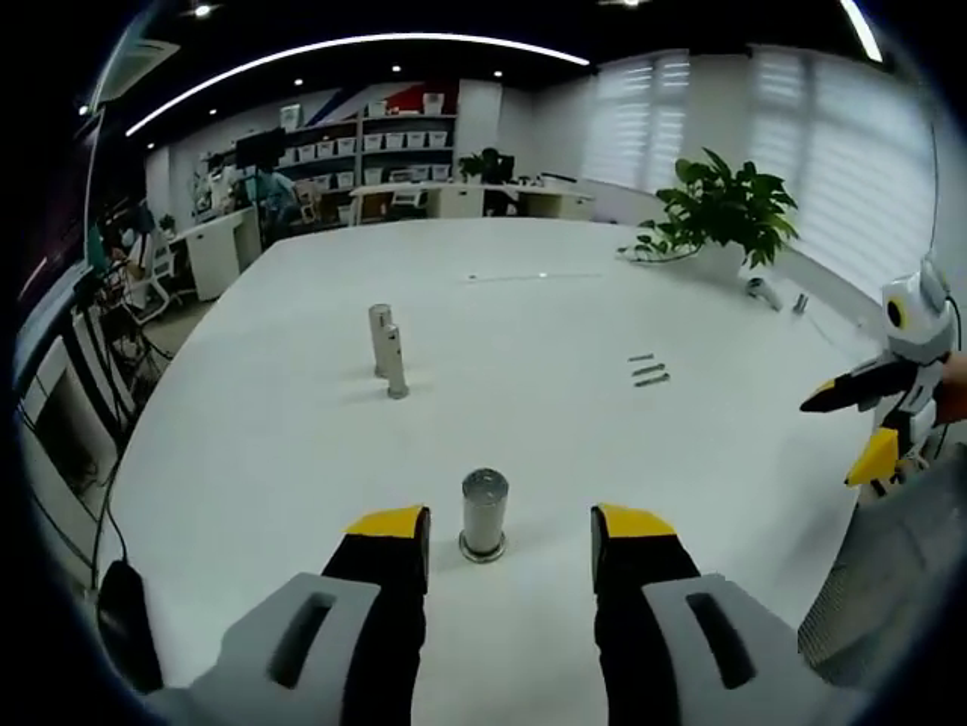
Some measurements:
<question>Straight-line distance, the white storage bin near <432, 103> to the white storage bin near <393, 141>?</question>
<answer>33.8 inches</answer>
